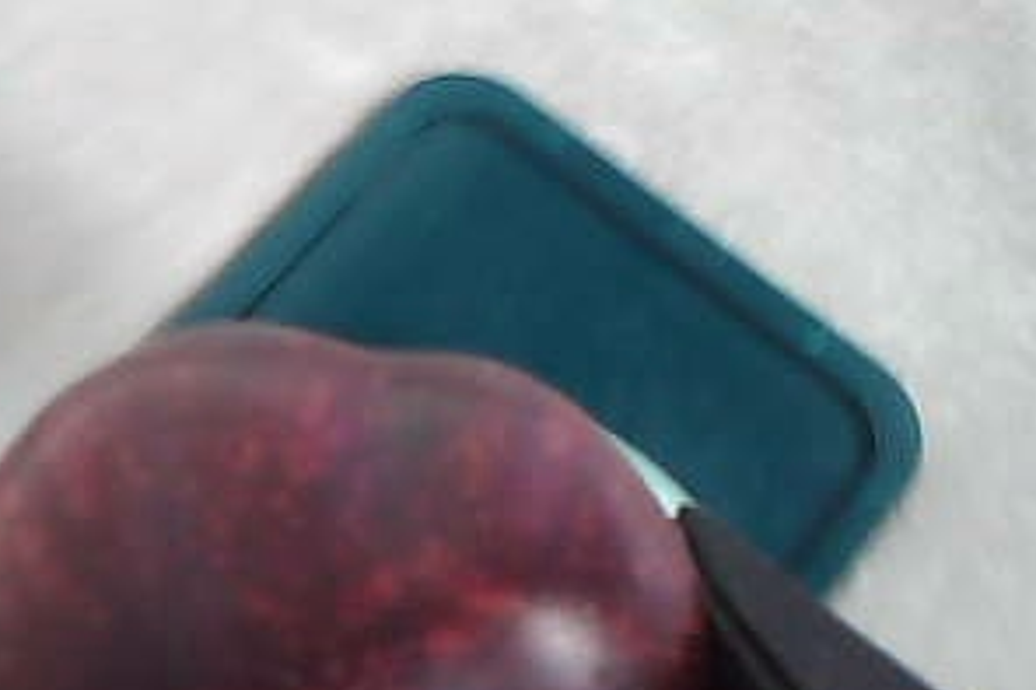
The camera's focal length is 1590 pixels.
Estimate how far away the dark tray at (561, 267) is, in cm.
39.5
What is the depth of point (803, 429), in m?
0.396
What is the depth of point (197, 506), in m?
0.095
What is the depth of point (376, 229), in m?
0.411
